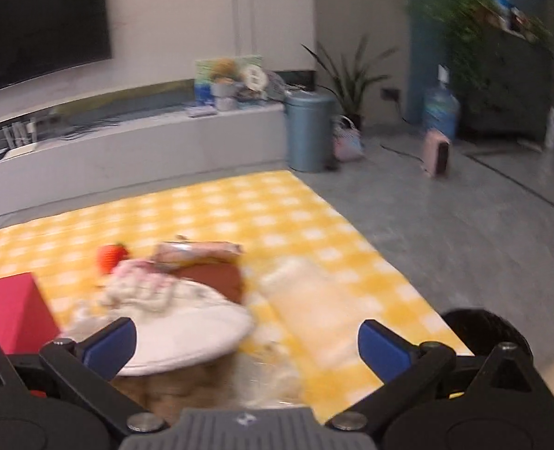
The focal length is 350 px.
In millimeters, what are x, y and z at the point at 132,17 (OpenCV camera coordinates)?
(-731, -1102, 1467)

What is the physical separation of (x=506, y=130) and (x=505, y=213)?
1.454 metres

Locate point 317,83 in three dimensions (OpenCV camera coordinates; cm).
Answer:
(25.7, -86.9, 201.3)

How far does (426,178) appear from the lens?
66.04 inches

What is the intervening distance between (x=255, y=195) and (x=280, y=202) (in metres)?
0.053

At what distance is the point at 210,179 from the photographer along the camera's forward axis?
5.559 ft

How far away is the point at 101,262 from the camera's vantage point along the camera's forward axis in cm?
40.7

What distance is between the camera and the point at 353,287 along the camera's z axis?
0.400 m

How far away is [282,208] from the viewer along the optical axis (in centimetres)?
56.7

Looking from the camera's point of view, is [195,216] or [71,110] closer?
[195,216]

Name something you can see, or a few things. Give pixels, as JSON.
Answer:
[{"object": "small orange toy", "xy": [111, 257]}]

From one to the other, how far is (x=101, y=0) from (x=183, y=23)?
469 mm

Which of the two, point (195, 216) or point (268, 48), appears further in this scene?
point (268, 48)

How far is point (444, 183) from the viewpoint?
1.626 meters

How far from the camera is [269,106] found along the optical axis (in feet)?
5.817

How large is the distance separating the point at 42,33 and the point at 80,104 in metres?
0.475

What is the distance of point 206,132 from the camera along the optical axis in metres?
1.683
